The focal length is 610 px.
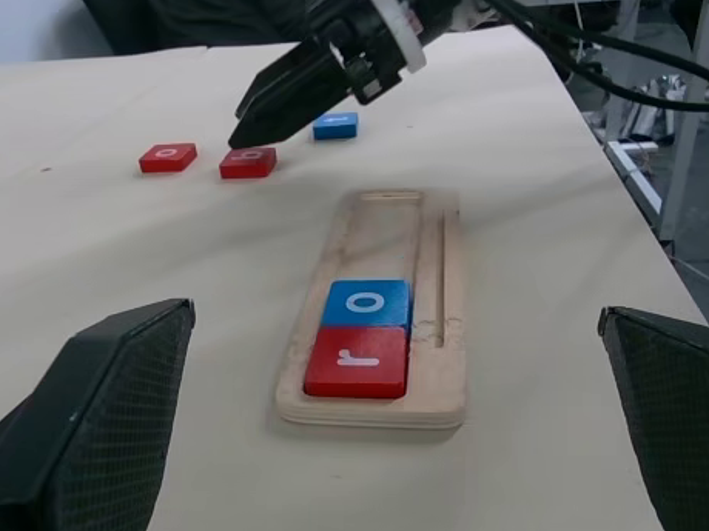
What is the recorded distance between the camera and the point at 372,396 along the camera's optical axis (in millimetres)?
179

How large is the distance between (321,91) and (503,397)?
191mm

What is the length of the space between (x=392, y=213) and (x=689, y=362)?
0.211m

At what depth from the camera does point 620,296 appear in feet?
0.740

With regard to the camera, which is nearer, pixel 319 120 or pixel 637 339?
pixel 637 339

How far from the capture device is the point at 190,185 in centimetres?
35.3

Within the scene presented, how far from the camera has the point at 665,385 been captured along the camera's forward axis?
0.081 m

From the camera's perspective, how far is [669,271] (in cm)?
23.8

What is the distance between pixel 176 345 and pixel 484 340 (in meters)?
0.137

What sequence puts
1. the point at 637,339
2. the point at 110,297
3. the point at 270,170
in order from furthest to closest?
the point at 270,170 → the point at 110,297 → the point at 637,339

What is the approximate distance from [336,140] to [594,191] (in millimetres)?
167

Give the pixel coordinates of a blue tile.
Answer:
[335,125]

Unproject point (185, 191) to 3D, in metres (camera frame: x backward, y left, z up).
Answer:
(-0.345, 0.096, 0.042)

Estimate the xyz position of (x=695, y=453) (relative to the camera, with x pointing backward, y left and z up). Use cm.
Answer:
(-7.3, -4.2, -2.3)

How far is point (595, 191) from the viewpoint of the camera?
0.299 meters

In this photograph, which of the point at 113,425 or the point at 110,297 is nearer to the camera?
the point at 113,425

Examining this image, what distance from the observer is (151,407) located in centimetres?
8.0

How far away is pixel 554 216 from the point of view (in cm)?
28.2
